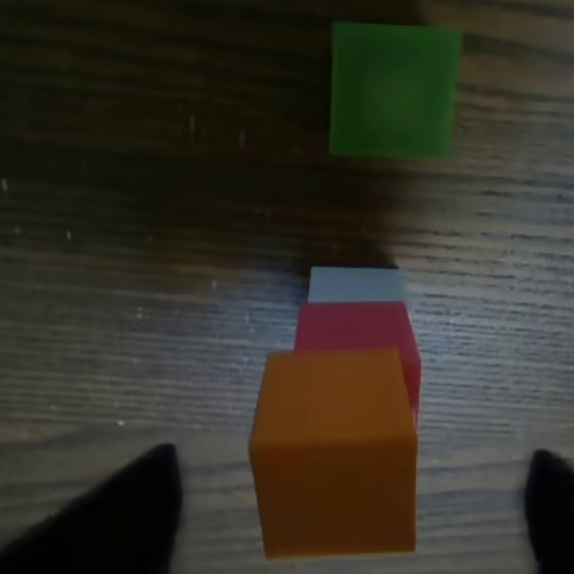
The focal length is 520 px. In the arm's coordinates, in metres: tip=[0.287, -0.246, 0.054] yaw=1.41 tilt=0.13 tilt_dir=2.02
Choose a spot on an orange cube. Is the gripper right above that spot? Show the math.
Orange cube: pixel (334, 439)
Spot straight below the gripper: (347, 479)
Gap right in the picture ≈ -0.002 m
Gap up in the picture ≈ 0.020 m
Picture right, in the arm's axes = (cos(yaw), sin(yaw)) = (cos(1.41), sin(1.41)) = (0.160, 0.987)
Picture up, in the arm's axes = (-sin(yaw), cos(yaw)) = (-0.987, 0.160)
Move = gap right · picture right + gap up · picture up = -0.002 · (0.160, 0.987) + 0.020 · (-0.987, 0.160) = (-0.020, 0.001) m
Target = tip + move = (0.287, -0.246) + (-0.020, 0.001) = (0.267, -0.245) m
Distance to move = √((-0.020)² + 0.001²) = 0.02002 m
Lined up (within 0.02 m)? 0.02002 ≥ 0.02, so no
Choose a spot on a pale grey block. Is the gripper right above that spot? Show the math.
Pale grey block: pixel (342, 284)
Spot straight below the gripper: (347, 479)
Gap right in the picture ≈ 0.001 m
Gap up in the picture ≈ 0.017 m
Picture right, in the arm's axes = (cos(yaw), sin(yaw)) = (cos(1.41), sin(1.41)) = (0.160, 0.987)
Picture up, in the arm's axes = (-sin(yaw), cos(yaw)) = (-0.987, 0.160)
Move = gap right · picture right + gap up · picture up = 0.001 · (0.160, 0.987) + 0.017 · (-0.987, 0.160) = (-0.017, 0.004) m
Target = tip + move = (0.287, -0.246) + (-0.017, 0.004) = (0.270, -0.242) m
Distance to move = √((-0.017)² + 0.004²) = 0.017 m
Lined up (within 0.02 m)? 0.017 < 0.02, so yes
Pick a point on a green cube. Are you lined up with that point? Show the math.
Green cube: pixel (394, 61)
Spot straight below the gripper: (347, 479)
Gap right in the picture ≈ 0.012 m
Gap up in the picture ≈ 0.073 m
Picture right, in the arm's axes = (cos(yaw), sin(yaw)) = (cos(1.41), sin(1.41)) = (0.160, 0.987)
Picture up, in the arm's axes = (-sin(yaw), cos(yaw)) = (-0.987, 0.160)
Move = gap right · picture right + gap up · picture up = 0.012 · (0.160, 0.987) + 0.073 · (-0.987, 0.160) = (-0.070, 0.024) m
Target = tip + move = (0.287, -0.246) + (-0.070, 0.024) = (0.217, -0.222) m
Distance to move = √((-0.070)² + 0.024²) = 0.074 m
Lined up (within 0.02 m)? 0.074 ≥ 0.02, so no
